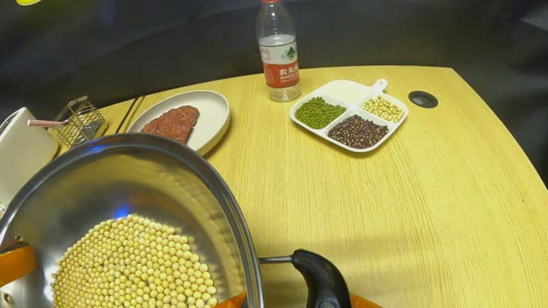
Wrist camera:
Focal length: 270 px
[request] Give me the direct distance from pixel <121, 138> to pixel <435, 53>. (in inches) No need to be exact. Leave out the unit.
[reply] 24
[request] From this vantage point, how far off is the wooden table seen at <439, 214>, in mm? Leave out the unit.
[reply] 267
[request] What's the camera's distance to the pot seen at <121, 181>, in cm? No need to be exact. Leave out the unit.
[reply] 21
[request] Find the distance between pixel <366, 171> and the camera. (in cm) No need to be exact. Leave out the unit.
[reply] 34
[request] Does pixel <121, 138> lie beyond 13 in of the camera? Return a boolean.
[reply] False
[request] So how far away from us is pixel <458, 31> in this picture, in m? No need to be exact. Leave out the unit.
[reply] 0.42
